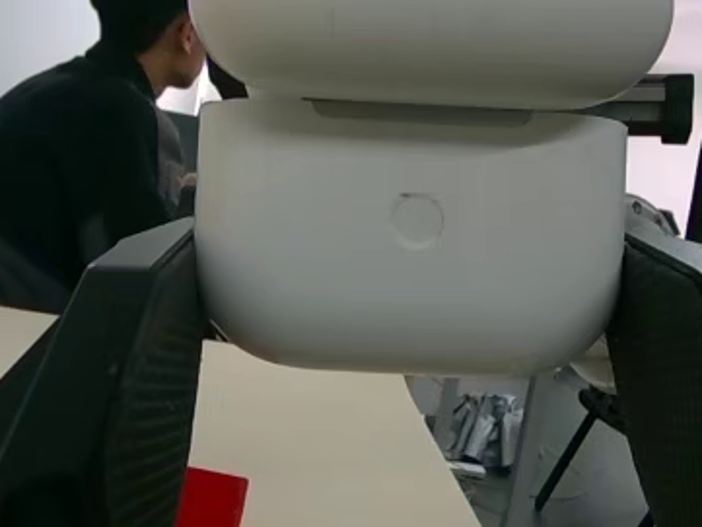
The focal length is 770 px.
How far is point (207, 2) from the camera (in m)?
0.08
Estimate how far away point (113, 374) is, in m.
0.07
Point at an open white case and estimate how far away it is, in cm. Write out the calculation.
Position in the image: (415, 232)
Endpoints: (204, 127), (625, 146)
Apparent span = √((625 - 204)² + (146 - 127)²) = 421 px
Real span ≈ 5.0 cm
Distance from the camera = focal length × real span / apparent span = 770 × 5.0 / 421 = 9.1 cm
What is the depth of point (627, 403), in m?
0.09
